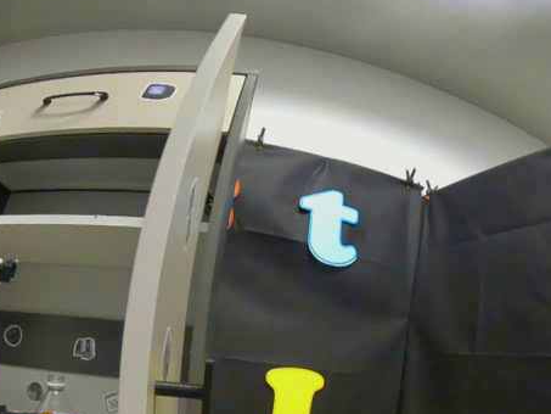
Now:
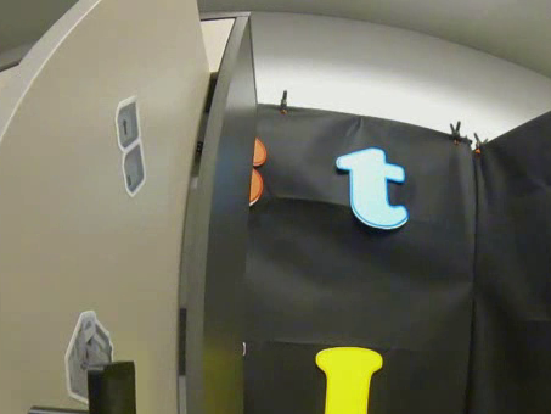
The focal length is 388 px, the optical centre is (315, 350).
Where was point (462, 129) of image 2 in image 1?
[416, 176]
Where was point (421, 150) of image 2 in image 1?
[376, 194]
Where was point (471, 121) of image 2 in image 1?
[425, 167]
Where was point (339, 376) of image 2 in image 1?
[286, 393]
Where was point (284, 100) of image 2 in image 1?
[261, 136]
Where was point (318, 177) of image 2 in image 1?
[282, 213]
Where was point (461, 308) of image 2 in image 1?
[396, 339]
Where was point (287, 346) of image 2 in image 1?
[241, 364]
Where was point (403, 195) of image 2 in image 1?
[354, 236]
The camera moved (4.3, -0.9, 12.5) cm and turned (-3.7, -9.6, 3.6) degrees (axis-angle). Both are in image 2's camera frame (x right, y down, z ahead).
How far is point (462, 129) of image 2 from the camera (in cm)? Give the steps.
In image 1: (416, 176)
Lens distortion: too large to triangulate
Estimated depth ≈ 108.9 cm
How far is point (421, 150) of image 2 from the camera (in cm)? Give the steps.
In image 1: (376, 194)
Lens distortion: too large to triangulate
Estimated depth ≈ 100.6 cm
